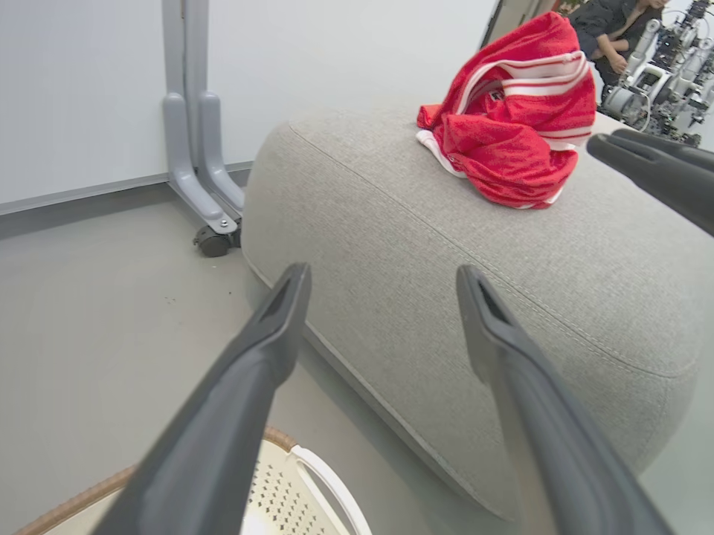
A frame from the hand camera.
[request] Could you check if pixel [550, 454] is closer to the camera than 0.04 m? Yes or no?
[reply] No.
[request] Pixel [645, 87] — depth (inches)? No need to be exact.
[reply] ~86 in.
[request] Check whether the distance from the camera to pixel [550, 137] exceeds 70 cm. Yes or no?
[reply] No.
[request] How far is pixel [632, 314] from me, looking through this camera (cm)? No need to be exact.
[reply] ~30 cm.
